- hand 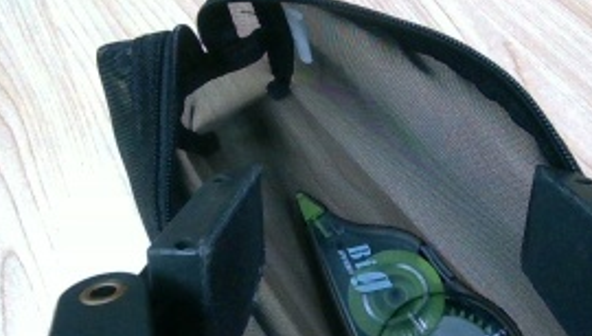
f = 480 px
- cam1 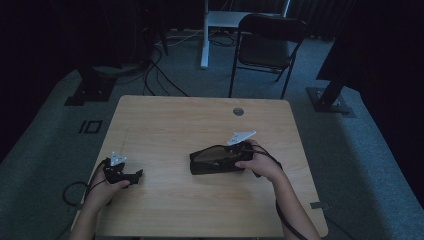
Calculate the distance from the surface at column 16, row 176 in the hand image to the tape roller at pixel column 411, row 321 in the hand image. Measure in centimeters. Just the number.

17.4

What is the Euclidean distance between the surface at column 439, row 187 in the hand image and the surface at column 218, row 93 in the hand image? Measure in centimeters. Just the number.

10.5

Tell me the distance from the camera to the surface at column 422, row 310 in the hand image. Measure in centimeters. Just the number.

13.8

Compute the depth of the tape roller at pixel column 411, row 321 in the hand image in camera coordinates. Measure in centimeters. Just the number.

13.7

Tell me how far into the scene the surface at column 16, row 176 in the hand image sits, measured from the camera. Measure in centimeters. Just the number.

21.3

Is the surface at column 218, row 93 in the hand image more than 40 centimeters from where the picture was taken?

no

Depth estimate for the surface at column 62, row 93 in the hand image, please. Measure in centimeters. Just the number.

23.4

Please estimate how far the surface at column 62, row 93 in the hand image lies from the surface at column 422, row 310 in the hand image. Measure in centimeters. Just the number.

19.0

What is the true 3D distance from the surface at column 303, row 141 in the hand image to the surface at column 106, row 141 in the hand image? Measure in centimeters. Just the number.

8.7

